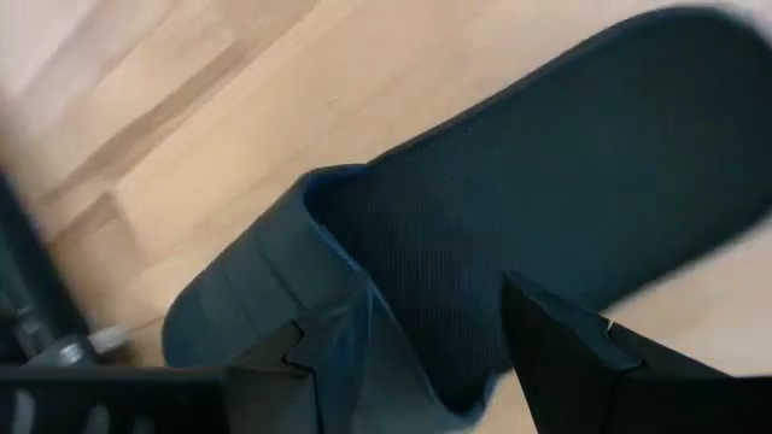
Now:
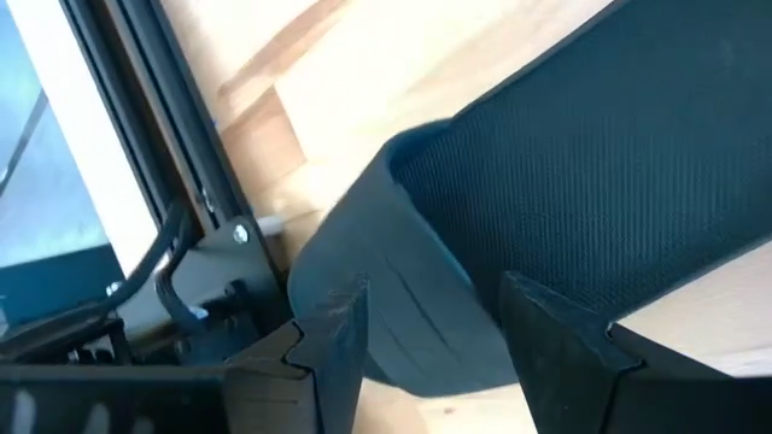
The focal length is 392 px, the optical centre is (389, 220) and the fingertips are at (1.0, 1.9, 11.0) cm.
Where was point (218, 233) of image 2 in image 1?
[41, 357]
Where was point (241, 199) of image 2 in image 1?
[74, 313]
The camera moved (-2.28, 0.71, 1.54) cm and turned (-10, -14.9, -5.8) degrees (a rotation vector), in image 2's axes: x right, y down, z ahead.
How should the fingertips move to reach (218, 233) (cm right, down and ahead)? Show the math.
In image 1: (41, 357)
Lens distortion: small, but the parallax is too slight for a reliable depth
Depth by eye ≈ 21.7 cm
Right of the camera = (x − centre x) × depth ÷ focal length = (218 − 389) × 21.7 ÷ 392 = -9.5 cm
Down from the camera = (y − centre y) × depth ÷ focal length = (233 − 220) × 21.7 ÷ 392 = 0.7 cm
From the fingertips = (right, down, depth) − fingertips = (-9.5, 0.7, 21.7) − (1.0, 1.9, 11.0) = (-10.5, -1.2, 10.7) cm
Between the fingers? no
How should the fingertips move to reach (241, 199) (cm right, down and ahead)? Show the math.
In image 1: (74, 313)
Lens distortion: small, but the parallax is too slight for a reliable depth
Depth by eye ≈ 22.4 cm
Right of the camera = (x − centre x) × depth ÷ focal length = (241 − 389) × 22.4 ÷ 392 = -8.5 cm
Down from the camera = (y − centre y) × depth ÷ focal length = (199 − 220) × 22.4 ÷ 392 = -1.2 cm
From the fingertips = (right, down, depth) − fingertips = (-8.5, -1.2, 22.4) − (1.0, 1.9, 11.0) = (-9.5, -3.1, 11.4) cm
Between the fingers? no
